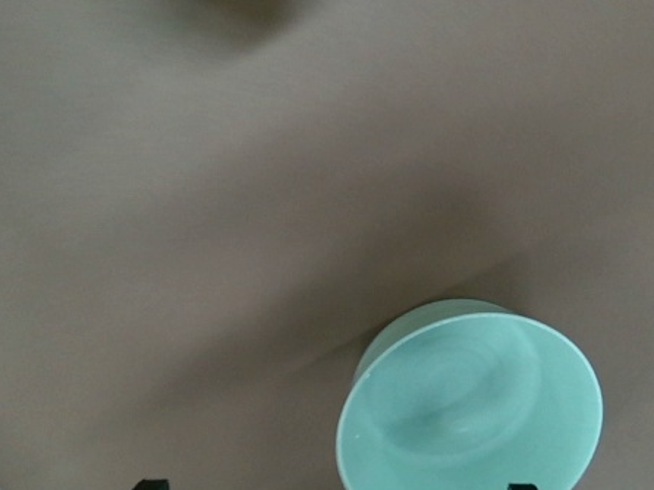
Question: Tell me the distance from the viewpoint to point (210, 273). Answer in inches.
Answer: 10in

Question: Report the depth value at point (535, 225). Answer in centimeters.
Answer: 26cm

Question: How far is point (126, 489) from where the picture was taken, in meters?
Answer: 0.29m

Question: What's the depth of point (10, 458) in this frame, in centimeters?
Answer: 29cm

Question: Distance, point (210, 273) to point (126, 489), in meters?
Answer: 0.13m

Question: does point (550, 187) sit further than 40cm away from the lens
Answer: no

